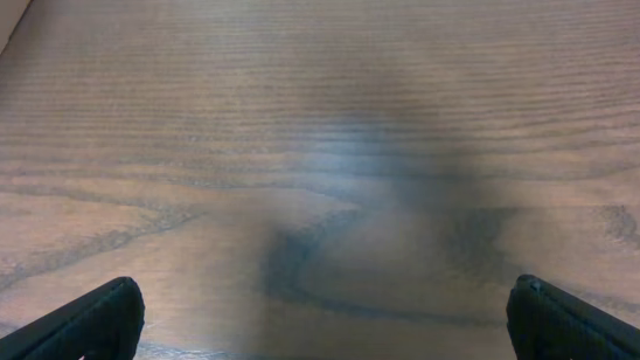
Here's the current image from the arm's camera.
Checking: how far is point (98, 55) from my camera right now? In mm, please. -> Around 230 mm.
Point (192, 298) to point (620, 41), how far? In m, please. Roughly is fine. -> Estimated: 0.29 m.
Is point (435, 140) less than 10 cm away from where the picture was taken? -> no
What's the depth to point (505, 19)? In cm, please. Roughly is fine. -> About 24 cm from the camera.
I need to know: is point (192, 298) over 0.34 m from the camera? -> no
